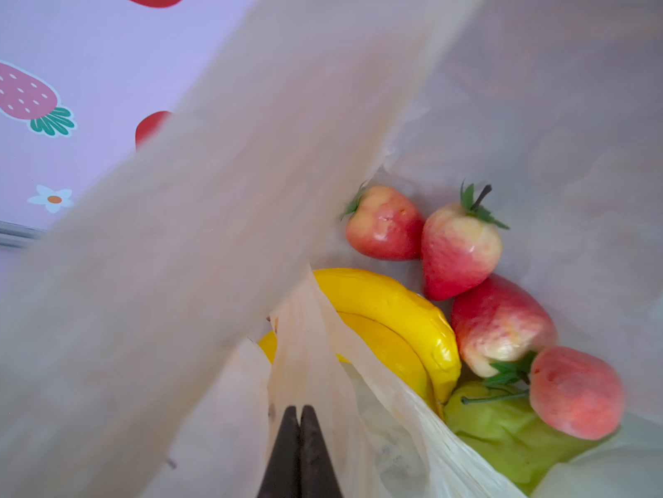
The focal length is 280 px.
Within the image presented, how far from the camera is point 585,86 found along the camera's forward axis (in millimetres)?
249

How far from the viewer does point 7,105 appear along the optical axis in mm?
311

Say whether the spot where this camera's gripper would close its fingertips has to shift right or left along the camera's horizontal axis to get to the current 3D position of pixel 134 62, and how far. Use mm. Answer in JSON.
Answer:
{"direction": "left", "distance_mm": 245}

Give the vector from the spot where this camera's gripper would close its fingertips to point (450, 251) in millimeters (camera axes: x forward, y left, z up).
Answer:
(143, -105, 52)

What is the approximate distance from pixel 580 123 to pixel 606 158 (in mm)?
32

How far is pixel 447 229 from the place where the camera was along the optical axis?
0.24 metres

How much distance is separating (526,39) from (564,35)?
0.084 feet

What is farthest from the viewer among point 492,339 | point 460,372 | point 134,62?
point 134,62

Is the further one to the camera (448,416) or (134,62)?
(134,62)

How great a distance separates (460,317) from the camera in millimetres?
231

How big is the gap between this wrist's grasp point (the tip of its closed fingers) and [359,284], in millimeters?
165

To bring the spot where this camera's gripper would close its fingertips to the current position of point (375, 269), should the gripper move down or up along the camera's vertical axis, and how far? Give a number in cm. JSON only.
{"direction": "up", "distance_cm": 3.5}

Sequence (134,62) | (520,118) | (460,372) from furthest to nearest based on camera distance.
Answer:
(134,62) > (520,118) > (460,372)

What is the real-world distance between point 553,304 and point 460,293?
0.202 feet

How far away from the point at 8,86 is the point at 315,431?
501mm

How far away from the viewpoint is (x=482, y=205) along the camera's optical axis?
0.849 feet

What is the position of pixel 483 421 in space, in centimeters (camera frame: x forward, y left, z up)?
(19.9, -10.3, -11.1)

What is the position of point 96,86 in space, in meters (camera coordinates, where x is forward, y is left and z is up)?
(0.343, 0.311, 0.201)

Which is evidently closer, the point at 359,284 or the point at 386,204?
the point at 359,284

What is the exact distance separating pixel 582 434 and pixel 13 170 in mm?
676

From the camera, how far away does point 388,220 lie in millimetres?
283

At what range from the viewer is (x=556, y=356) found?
186 mm

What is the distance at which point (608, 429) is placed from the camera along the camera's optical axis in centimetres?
16.7

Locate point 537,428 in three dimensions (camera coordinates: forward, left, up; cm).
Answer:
(18.7, -12.9, -10.6)

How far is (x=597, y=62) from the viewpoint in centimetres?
24.9

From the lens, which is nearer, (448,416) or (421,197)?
(448,416)

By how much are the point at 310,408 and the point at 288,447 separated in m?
0.02
